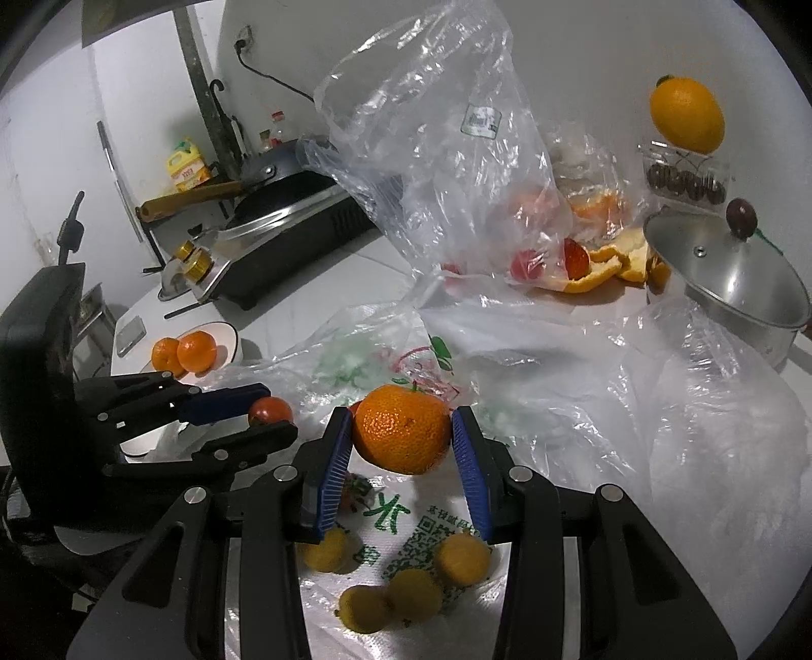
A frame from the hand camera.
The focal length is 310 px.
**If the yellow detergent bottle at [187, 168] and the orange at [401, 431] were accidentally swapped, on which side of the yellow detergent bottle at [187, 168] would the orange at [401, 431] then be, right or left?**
left

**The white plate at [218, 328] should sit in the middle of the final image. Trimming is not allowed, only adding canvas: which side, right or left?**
left

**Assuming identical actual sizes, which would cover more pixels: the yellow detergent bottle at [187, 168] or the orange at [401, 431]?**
the orange

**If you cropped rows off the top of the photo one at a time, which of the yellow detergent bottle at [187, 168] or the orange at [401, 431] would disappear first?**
the yellow detergent bottle

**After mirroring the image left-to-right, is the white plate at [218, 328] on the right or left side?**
right

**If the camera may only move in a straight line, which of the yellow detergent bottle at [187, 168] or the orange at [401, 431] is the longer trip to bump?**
the yellow detergent bottle

